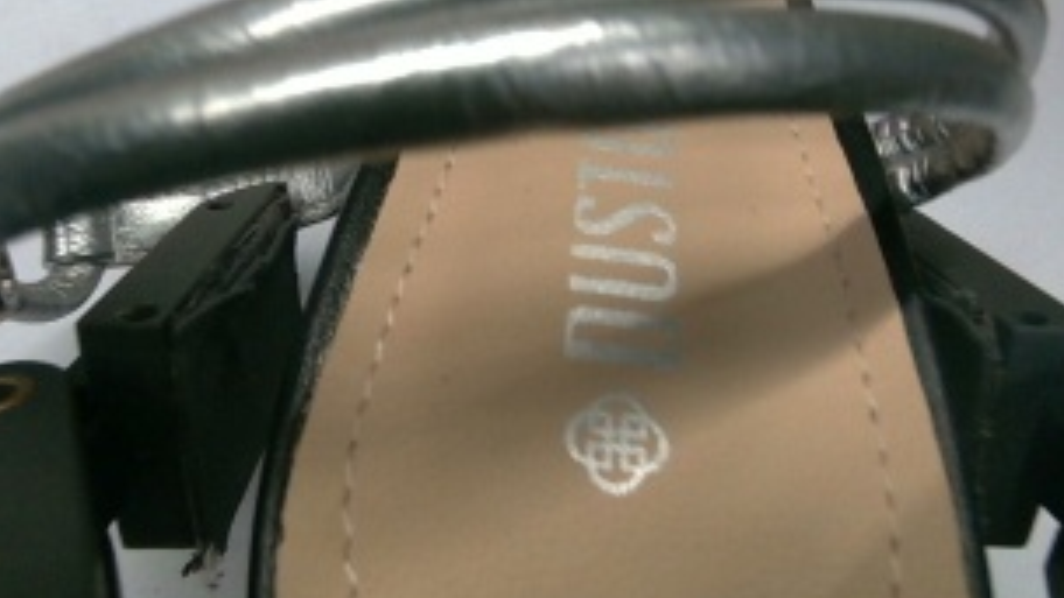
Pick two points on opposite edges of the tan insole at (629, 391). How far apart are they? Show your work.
True size ≈ 4.8 cm
Edges: (316, 391), (922, 391)
Apparent size = 922 - 316 = 606 px
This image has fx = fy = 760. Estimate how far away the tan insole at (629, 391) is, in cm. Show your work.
Depth = focal length · true size / apparent size = 760 · 4.8 / 606 = 6.0 cm
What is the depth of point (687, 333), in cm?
6.2
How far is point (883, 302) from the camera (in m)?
0.06
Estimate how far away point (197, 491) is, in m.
0.07
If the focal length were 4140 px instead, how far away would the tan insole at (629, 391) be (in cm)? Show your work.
Depth = focal length · true size / apparent size = 4140 · 4.8 / 606 = 32.8 cm
